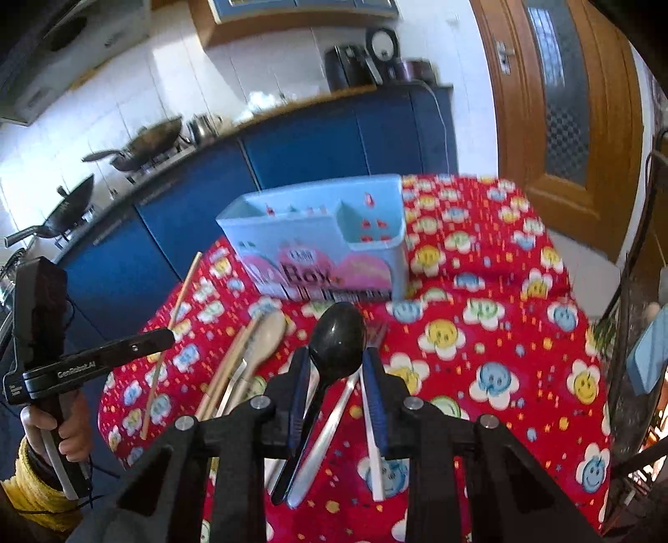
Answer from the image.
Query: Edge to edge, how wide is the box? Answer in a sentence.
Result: From the image, the width of the box is estimated at 127 millimetres.
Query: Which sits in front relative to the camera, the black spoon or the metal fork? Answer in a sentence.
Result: Of the two, the black spoon and the metal fork, the one nearest the camera is the black spoon.
